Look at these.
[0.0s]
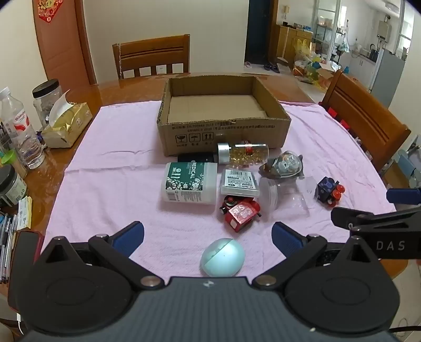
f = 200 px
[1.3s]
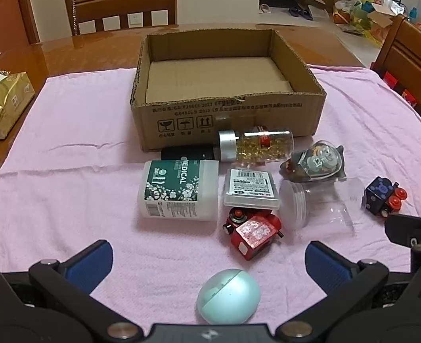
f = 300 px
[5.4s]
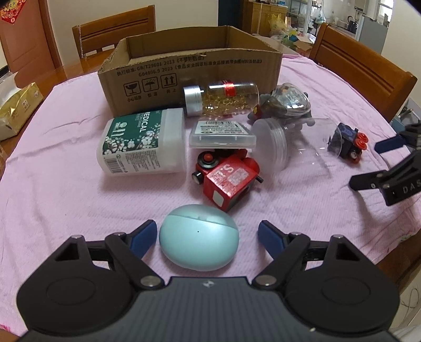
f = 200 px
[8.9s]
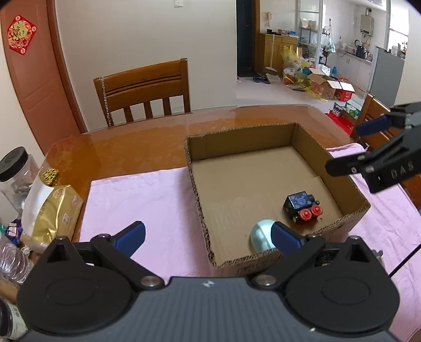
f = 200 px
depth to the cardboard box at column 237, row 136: 38.0 centimeters
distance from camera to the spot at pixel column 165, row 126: 53.4 centimeters
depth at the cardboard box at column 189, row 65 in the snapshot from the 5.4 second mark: 21.4 centimeters
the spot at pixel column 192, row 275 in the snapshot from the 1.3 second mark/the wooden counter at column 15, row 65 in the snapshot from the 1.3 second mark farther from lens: the wooden counter at column 15, row 65 in the snapshot from the 1.3 second mark
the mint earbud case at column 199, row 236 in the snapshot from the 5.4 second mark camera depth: 13.1 centimeters
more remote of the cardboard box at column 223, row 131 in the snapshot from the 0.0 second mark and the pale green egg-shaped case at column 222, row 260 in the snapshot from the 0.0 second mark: the cardboard box
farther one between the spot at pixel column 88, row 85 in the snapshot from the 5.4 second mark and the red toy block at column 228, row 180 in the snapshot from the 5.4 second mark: the spot at pixel column 88, row 85 in the snapshot from the 5.4 second mark
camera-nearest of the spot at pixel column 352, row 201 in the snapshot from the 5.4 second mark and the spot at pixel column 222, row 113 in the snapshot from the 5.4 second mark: the spot at pixel column 352, row 201 in the snapshot from the 5.4 second mark
